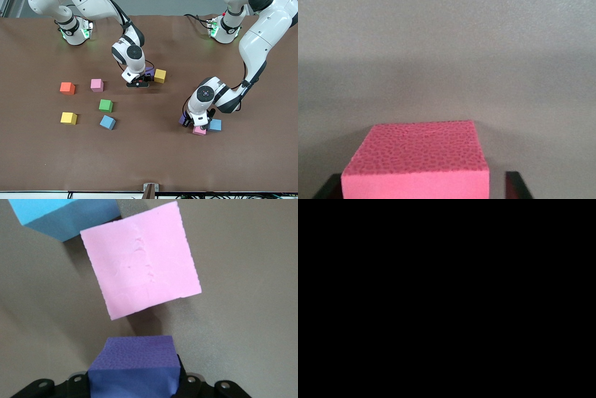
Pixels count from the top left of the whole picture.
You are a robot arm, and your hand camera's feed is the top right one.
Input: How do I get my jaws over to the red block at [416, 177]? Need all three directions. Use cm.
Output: 0.0 left, then 2.8 up, then 5.4 back
